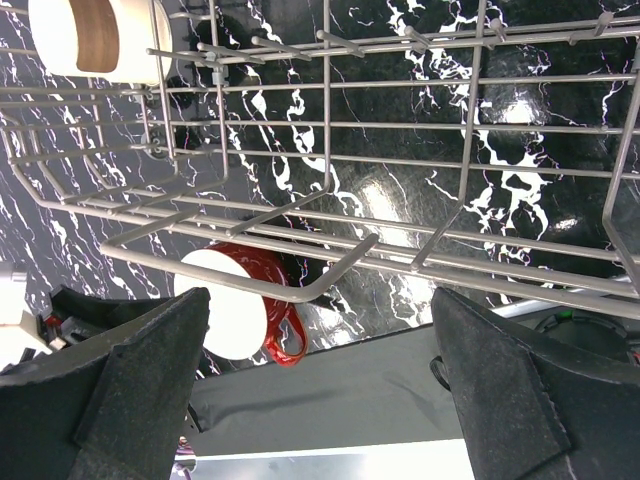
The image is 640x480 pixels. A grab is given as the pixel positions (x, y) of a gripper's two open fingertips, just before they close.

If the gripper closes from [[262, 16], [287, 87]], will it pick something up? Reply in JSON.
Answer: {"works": true}

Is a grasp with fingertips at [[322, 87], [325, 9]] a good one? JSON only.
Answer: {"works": false, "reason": "off_balance"}

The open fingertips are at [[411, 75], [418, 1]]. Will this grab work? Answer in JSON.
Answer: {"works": true}

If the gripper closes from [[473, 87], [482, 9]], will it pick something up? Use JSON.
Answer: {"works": false, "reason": "slips"}

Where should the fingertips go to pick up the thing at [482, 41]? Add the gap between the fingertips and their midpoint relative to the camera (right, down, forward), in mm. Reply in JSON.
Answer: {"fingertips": [[391, 46], [518, 35]], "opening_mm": 88, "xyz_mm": [90, -145, 277]}

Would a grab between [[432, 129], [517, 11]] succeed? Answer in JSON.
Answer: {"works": false, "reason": "slips"}

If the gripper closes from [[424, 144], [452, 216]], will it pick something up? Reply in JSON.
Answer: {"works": true}

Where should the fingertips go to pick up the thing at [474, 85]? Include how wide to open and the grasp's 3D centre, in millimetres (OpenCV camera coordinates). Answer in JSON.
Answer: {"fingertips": [[417, 175], [495, 71]], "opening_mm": 90, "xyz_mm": [97, -87, 290]}

